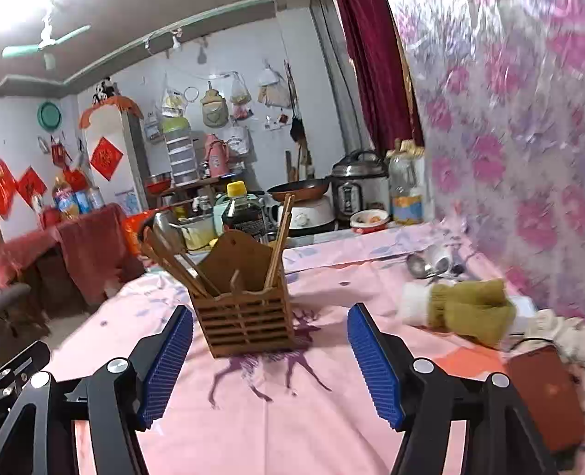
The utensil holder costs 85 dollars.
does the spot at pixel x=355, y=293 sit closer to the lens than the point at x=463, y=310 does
No
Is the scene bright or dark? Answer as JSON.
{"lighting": "bright"}
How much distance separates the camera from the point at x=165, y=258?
About 37.9 cm
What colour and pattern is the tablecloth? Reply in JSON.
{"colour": "pink", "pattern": "floral"}
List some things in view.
Brown utensil holder, bottles, pan, cooker, cloth, ceiling fan
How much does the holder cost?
The holder costs 85 dollars.
